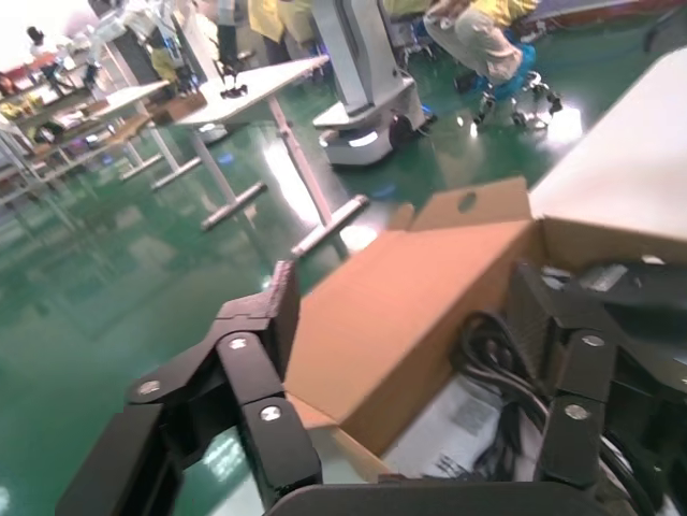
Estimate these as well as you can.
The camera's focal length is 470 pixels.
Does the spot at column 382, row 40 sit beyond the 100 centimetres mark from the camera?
yes
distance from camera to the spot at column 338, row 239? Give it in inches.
80.3 inches
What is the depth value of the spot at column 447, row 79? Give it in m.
3.297 metres
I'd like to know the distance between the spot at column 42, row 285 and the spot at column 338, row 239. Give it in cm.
221.5 centimetres
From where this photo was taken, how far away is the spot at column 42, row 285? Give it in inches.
122.8 inches
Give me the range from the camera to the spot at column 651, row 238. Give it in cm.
31.3 centimetres
